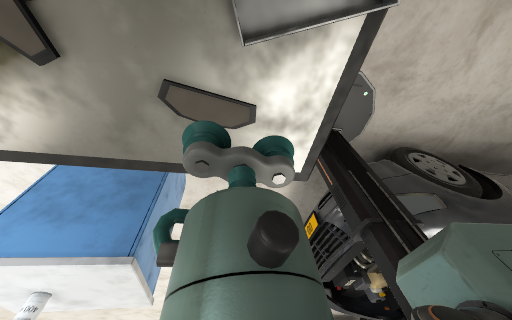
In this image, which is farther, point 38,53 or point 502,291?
point 502,291

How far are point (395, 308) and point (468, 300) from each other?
2392mm

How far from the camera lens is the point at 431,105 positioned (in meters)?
1.394

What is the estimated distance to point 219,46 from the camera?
0.699 ft

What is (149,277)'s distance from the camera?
827 mm

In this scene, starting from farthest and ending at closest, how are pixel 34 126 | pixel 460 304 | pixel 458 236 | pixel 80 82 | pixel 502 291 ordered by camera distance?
pixel 458 236 > pixel 460 304 > pixel 502 291 > pixel 34 126 > pixel 80 82

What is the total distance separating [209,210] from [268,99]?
221 millimetres

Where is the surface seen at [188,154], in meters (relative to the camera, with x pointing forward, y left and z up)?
(0.103, 0.038, 0.003)

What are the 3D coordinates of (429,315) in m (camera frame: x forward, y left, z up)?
(0.268, -0.252, -0.226)

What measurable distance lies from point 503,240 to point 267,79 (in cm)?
55.2

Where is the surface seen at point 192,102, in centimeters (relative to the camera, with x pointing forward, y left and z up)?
(24.2, 8.3, 7.5)

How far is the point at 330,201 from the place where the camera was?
4.671 feet

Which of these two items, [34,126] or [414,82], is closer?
[34,126]

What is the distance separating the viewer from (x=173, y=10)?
0.624 feet

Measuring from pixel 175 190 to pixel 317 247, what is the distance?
1.241 metres

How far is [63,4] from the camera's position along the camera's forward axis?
181mm

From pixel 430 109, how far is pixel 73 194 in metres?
2.269

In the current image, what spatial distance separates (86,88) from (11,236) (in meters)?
0.817

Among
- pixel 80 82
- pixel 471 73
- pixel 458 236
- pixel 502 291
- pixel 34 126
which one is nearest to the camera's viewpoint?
pixel 80 82

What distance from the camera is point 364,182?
2.503 feet

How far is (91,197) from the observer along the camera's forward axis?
0.794 m

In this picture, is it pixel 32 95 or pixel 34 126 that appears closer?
pixel 32 95

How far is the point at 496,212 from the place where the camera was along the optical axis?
3.436 feet
